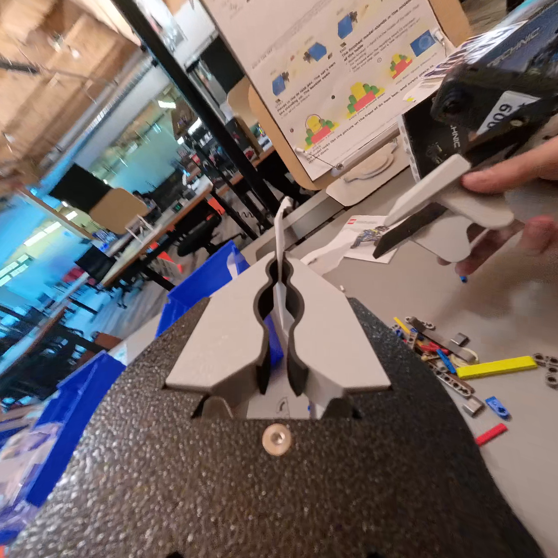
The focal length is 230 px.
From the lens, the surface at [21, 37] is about 3.37 meters away.
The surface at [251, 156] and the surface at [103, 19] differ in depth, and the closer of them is the surface at [251, 156].
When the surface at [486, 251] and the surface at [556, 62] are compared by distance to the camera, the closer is the surface at [486, 251].
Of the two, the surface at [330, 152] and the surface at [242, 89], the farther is the surface at [242, 89].
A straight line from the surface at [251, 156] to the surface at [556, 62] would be 1.45 meters long.
